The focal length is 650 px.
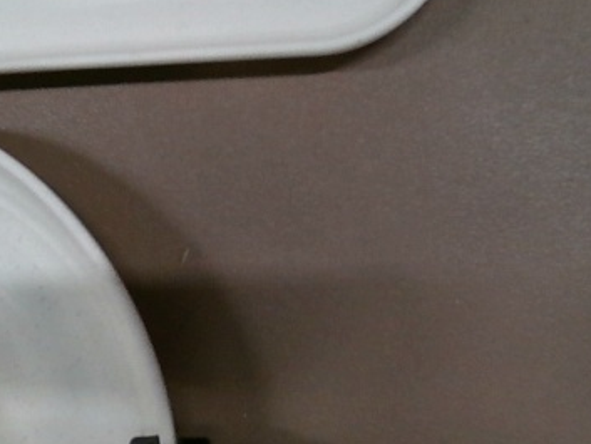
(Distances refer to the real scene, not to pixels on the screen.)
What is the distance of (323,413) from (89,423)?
0.211 ft

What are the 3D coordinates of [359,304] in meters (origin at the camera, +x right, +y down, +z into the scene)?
(0.016, 0.021, 0.171)

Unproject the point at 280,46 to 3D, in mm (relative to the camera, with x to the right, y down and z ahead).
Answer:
(-4, -44, 165)

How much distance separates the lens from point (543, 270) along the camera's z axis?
0.165m

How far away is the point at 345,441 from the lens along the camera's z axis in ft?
0.560

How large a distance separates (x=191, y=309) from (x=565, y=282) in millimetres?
94

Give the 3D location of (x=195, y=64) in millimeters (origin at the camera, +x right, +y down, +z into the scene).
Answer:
(-28, -44, 179)

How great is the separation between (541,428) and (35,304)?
135 millimetres

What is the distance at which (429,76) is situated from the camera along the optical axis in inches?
6.69

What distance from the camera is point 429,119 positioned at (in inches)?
6.68

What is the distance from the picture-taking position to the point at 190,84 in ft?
0.587

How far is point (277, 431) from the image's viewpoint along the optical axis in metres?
0.173

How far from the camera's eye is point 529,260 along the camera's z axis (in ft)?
0.543

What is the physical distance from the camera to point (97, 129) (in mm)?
183

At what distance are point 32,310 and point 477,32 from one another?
13.9 cm

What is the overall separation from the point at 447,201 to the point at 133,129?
0.087 meters

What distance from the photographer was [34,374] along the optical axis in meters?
0.175

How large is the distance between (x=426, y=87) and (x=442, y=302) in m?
0.054
